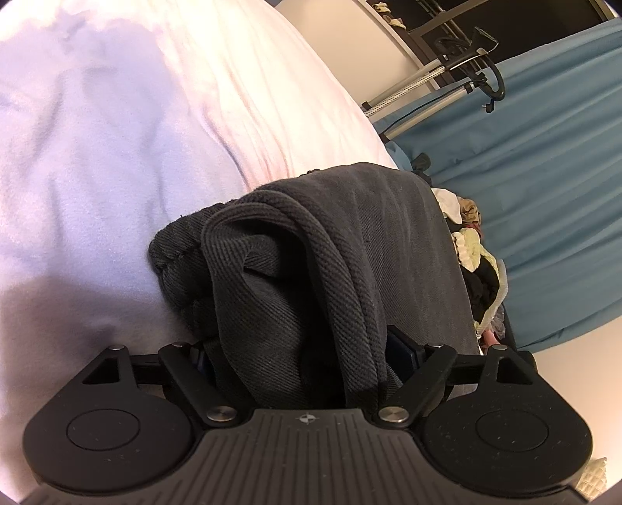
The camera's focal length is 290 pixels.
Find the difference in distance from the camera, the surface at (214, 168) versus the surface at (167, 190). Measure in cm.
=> 3.1
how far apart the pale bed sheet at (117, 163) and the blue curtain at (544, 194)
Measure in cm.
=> 164.9
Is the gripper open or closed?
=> Open, with its jaws apart
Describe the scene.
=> A folded dark grey garment lies on a bed with soft pink and lavender bedding, right in front of a black gripper. Behind it are a pile of assorted clothes and a large blue curtain. A metal rack or pole with black fittings stands near the top, and the view is tilted.
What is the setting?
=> A bedroom, on a bed
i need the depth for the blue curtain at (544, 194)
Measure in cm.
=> 108.6
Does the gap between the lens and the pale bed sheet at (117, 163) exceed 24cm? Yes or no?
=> No
